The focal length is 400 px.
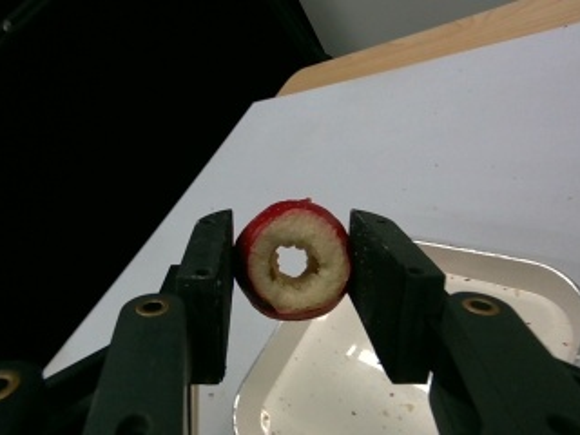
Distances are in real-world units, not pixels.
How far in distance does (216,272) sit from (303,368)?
0.641ft

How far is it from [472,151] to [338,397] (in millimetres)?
186

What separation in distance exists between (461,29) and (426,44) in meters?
0.04

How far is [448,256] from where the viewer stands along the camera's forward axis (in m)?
0.22

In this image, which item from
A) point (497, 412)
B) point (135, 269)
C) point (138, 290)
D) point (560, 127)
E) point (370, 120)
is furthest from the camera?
point (135, 269)

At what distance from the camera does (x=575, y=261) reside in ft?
0.65

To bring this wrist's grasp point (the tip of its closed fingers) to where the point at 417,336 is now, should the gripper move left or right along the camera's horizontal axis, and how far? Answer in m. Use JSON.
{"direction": "right", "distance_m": 0.024}

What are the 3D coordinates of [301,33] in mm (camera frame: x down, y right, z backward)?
(-676, 40, -1451)

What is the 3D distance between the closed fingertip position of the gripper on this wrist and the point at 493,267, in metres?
0.14

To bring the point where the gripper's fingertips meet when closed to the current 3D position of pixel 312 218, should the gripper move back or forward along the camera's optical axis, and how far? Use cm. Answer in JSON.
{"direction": "back", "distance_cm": 3.0}

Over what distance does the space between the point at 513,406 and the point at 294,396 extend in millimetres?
208

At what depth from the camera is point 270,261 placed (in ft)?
0.27

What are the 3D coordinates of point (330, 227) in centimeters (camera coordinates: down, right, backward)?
(0.2, 0.8, -8.4)

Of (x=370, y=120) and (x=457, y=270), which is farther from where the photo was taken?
(x=370, y=120)

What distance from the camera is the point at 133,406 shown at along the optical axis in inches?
1.81

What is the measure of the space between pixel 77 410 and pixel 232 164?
1.560 feet

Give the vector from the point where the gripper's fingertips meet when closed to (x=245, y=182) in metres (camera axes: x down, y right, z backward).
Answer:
(-0.048, -0.052, -0.349)

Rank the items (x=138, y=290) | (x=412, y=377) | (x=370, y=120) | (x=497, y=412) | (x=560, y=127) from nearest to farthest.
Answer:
1. (x=497, y=412)
2. (x=412, y=377)
3. (x=560, y=127)
4. (x=370, y=120)
5. (x=138, y=290)

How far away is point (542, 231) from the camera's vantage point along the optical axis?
0.22 m

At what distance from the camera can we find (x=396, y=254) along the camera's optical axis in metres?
0.08

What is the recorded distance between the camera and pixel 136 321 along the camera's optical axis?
0.202ft

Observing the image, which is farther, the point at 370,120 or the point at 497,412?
the point at 370,120

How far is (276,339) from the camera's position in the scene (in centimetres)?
25.7

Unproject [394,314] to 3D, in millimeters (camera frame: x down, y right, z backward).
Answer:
(18, 19, -75)

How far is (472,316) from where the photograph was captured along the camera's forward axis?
0.221ft

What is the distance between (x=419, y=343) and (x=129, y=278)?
477 mm
